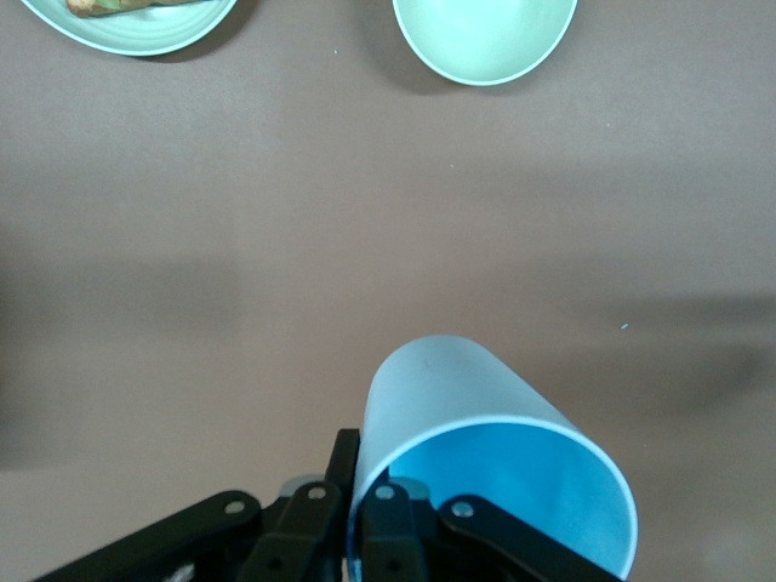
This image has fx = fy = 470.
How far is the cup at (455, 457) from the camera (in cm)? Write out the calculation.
Real span ≈ 6.7 cm
Endpoints: (358, 458), (608, 456)
Span in pixels = √((608 - 358)² + (458 - 456)²) = 250 px
Depth = focal length × real span / span in pixels = 470 × 6.7 / 250 = 12.6 cm
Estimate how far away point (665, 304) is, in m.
0.481
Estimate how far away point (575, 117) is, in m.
0.414
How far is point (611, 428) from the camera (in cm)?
52.7
